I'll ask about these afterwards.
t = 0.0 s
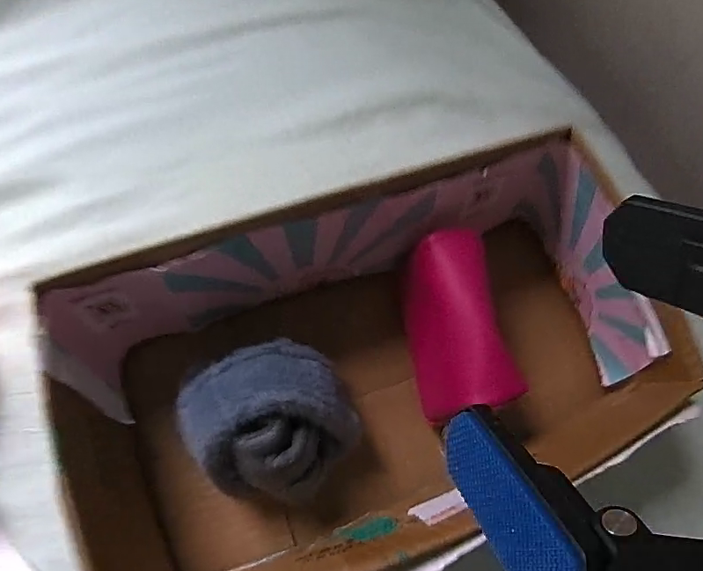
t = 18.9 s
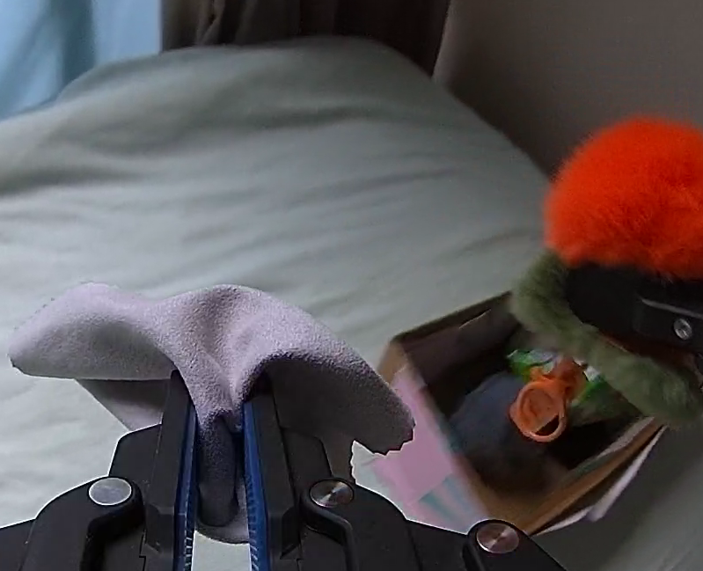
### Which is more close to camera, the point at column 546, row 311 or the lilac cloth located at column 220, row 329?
The lilac cloth located at column 220, row 329

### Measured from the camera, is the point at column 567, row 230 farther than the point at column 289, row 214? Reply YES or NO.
NO

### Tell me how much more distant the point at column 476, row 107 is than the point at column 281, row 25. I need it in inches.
9.6 inches

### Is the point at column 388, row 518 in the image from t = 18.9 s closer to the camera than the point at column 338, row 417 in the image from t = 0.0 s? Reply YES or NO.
YES

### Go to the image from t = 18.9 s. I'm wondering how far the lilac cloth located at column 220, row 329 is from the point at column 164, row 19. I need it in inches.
29.2 inches

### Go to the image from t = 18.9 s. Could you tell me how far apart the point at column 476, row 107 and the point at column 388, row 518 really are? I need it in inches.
39.8 inches

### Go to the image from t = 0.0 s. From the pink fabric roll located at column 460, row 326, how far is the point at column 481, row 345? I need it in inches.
0.6 inches

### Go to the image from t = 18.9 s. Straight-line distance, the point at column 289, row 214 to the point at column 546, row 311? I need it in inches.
17.5 inches

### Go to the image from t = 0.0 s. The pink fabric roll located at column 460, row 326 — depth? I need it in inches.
10.7 inches

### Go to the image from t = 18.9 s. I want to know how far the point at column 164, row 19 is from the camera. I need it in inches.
27.2 inches

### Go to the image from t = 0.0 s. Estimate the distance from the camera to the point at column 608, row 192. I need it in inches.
10.9 inches

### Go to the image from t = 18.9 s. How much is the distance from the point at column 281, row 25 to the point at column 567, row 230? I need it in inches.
28.5 inches

